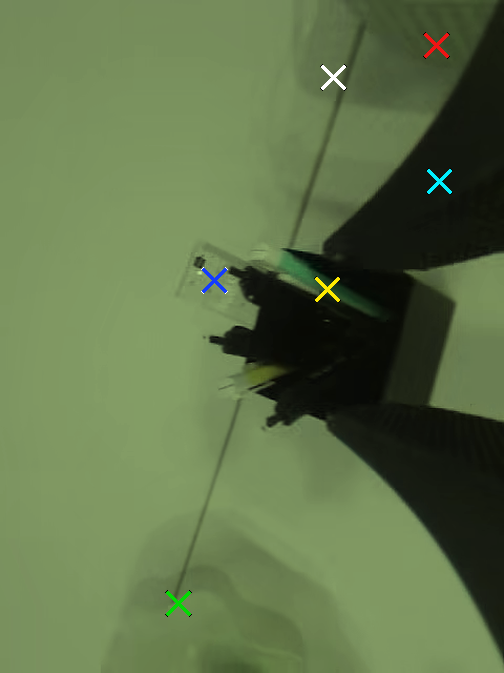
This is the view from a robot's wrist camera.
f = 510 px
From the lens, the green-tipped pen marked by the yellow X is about 0.26 m away.
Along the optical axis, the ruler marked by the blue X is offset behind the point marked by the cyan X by 0.17 m.
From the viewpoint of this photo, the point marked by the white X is 0.35 m away.
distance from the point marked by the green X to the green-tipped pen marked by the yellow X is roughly 0.23 m
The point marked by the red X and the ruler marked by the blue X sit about 0.18 m from each other.
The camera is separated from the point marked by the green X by 0.34 m.
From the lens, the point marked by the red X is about 0.28 m away.
